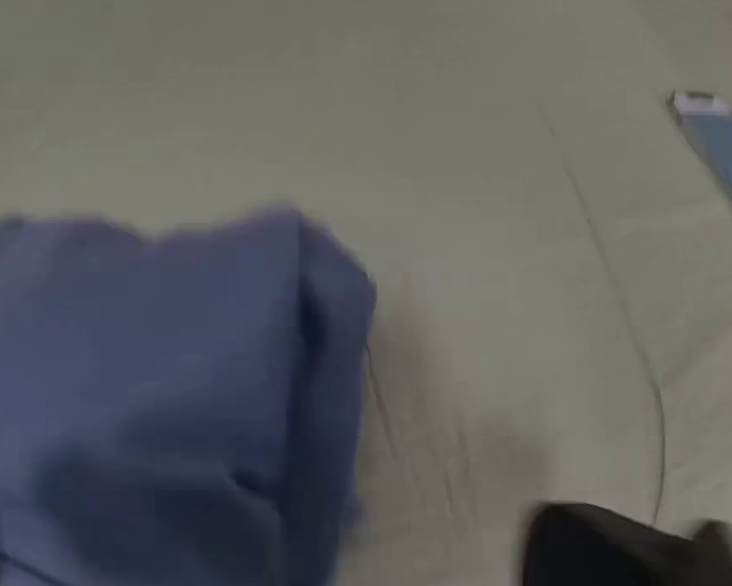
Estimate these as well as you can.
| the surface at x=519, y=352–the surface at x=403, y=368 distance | 0.050 metres |
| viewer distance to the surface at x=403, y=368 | 0.190 metres |
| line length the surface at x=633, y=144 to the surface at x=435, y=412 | 0.219 metres |
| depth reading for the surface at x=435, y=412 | 0.181 metres |
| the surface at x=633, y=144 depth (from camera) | 0.273 metres |
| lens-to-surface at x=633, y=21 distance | 0.362 metres |
